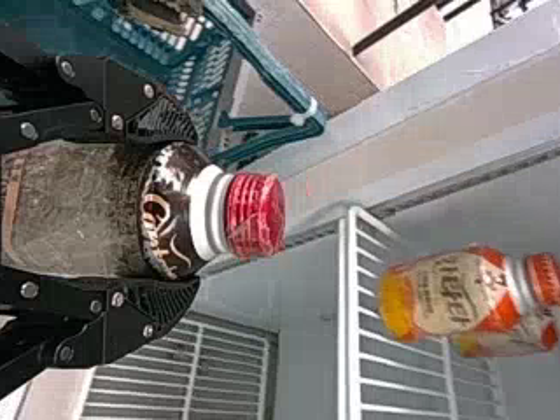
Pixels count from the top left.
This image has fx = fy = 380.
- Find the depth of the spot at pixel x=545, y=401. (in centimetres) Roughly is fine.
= 43
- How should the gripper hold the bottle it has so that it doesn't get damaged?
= Firmly around the body, without crushing it.
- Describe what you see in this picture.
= A black gripper holds a bottle with a red cap near white wire racks, where orange-labelled bottles are lying, with a teal plastic basket nearby.
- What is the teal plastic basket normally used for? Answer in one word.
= Carrying
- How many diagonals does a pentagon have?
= A pentagon has five diagonals.
